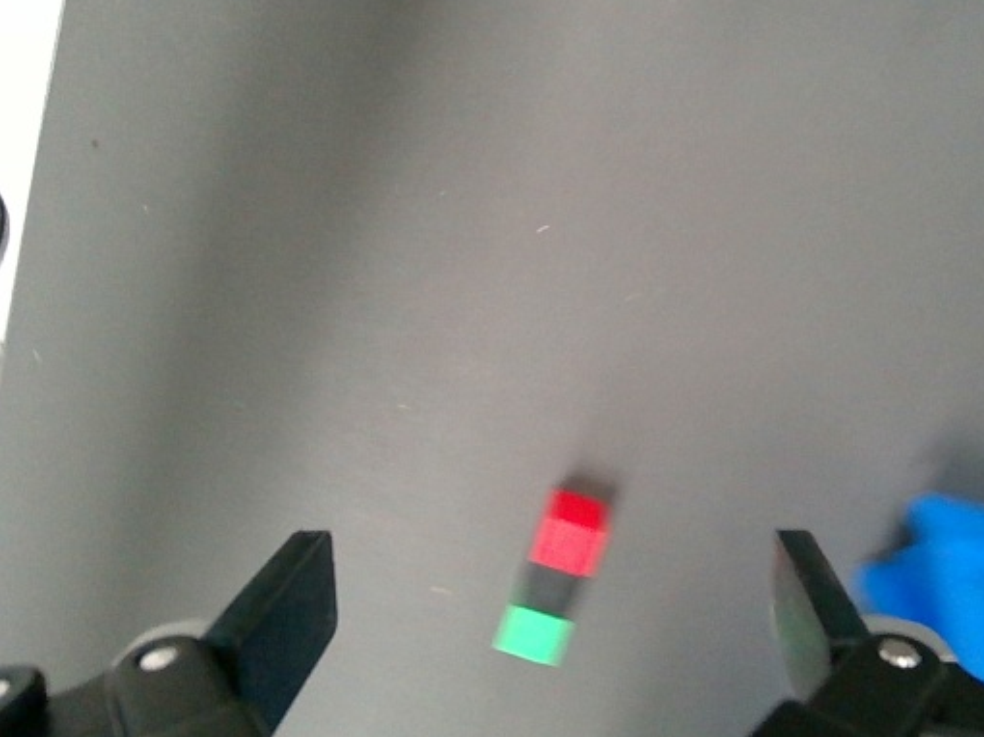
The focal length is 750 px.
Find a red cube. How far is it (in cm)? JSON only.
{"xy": [572, 533], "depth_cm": 47.7}
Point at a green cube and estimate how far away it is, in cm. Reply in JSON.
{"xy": [529, 633], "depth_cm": 49.8}
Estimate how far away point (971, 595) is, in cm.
44.2
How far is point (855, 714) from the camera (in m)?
0.090
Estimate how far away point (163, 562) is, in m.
0.501
